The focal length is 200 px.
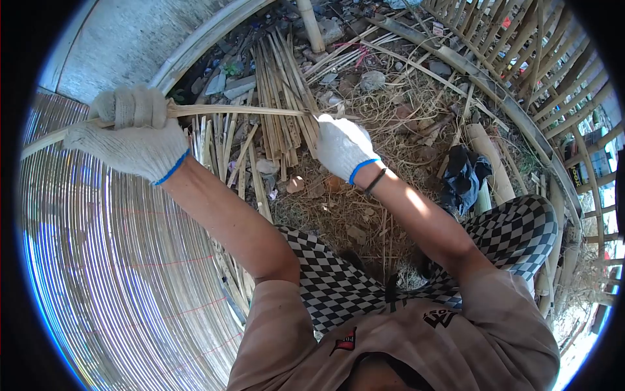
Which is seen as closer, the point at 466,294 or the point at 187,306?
the point at 466,294

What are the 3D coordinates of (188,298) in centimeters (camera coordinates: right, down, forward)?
(-48.2, 36.8, 50.9)

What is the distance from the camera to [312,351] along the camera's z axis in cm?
22.7

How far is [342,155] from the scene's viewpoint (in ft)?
1.002

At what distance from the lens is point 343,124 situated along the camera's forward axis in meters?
0.325

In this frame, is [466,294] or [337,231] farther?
[337,231]

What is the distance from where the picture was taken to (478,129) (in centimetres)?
53.7

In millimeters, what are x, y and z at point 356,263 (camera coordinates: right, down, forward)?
(110, 248, 683)

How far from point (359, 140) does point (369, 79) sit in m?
0.545

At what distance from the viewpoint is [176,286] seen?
0.489 meters

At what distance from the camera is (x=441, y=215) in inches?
11.20

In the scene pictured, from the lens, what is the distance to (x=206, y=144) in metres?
0.779

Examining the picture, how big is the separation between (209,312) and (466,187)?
38.54 inches

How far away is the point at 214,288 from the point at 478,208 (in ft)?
3.355

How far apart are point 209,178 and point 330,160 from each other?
188 millimetres

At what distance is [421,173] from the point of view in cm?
65.0

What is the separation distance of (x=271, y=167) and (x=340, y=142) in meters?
0.515

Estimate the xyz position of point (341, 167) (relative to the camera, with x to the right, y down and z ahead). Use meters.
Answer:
(0.025, -0.041, 0.311)

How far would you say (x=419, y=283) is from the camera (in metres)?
0.616

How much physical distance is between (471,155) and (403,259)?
413 millimetres
